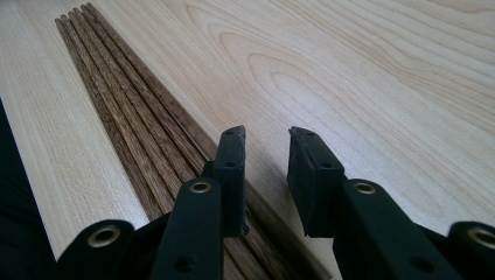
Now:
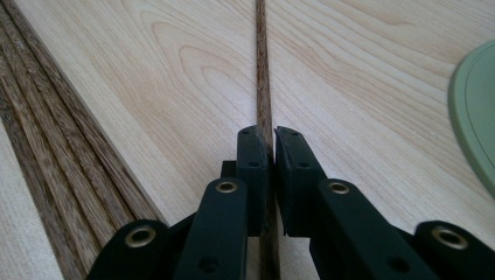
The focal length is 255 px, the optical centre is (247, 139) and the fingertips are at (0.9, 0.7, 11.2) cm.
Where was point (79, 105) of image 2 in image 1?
[167, 114]
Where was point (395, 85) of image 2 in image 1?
[479, 80]
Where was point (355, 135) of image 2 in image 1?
[438, 135]
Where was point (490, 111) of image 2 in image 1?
out of view
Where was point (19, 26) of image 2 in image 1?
[109, 47]
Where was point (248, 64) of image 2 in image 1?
[315, 68]
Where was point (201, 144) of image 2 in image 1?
[279, 147]
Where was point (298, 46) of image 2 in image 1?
[365, 45]
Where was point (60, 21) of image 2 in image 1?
[140, 40]
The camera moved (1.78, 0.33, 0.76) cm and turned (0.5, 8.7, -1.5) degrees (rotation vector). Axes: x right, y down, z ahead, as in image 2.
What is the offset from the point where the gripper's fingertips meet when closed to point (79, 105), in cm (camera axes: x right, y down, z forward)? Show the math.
In image 1: (167, 114)
Lens distortion: small
With the camera's turn undone = (167, 114) rotated by (-0.5, -8.7, 1.5) degrees = (123, 112)
Disparity in x = 123 - 79 = 44 px
Pixels from centre = 123 - 247 = -124 px
Depth = (focal length * move right - pixels from centre * move ahead) / disparity = (255 * 1.78 - (-124) * 0.76) / 44 = (453.9 - (-94.24)) / 44 = 548.14 / 44 = 12.5 cm
Right of the camera = (x - centre x) * depth / focal length = (79 - 247) * 12.5 / 255 = -8.2 cm
Down from the camera = (y - centre y) * depth / focal length = (105 - 139) * 12.5 / 255 = -1.7 cm
Offset = (right, down, depth) - fingertips = (-8.2, -1.7, 12.5) - (0.9, 0.7, 11.2) = (-9.1, -2.4, 1.3) cm
Between the fingers? no
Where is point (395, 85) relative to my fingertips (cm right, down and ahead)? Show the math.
In image 1: (479, 80)
Lens distortion: small
With the camera's turn undone = (479, 80) rotated by (-0.5, -8.7, 1.5) degrees = (417, 94)
Disparity in x = 417 - 395 = 22 px
Pixels from centre = 417 - 247 = 170 px
Depth = (focal length * move right - pixels from centre * move ahead) / disparity = (255 * 1.78 - 170 * 0.76) / 22 = (453.9 - 129.2) / 22 = 324.7 / 22 = 14.8 cm
Right of the camera = (x - centre x) * depth / focal length = (395 - 247) * 14.8 / 255 = 8.6 cm
Down from the camera = (y - centre y) * depth / focal length = (85 - 139) * 14.8 / 255 = -3.1 cm
Offset = (right, down, depth) - fingertips = (8.6, -3.1, 14.8) - (0.9, 0.7, 11.2) = (7.7, -3.8, 3.6) cm
Between the fingers? no
